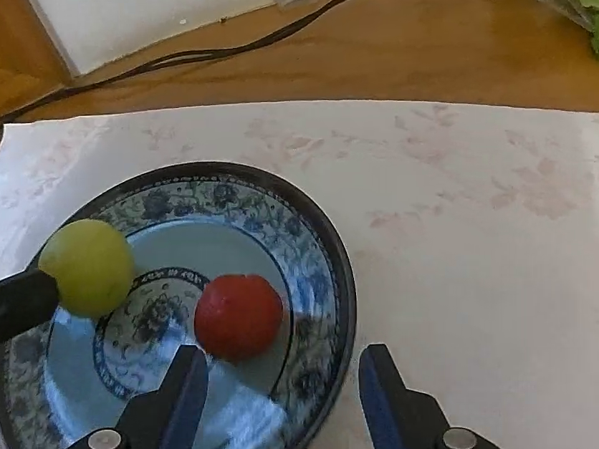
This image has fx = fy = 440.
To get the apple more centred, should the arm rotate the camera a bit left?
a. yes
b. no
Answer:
a
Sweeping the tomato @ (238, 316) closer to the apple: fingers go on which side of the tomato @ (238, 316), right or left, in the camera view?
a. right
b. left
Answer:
a
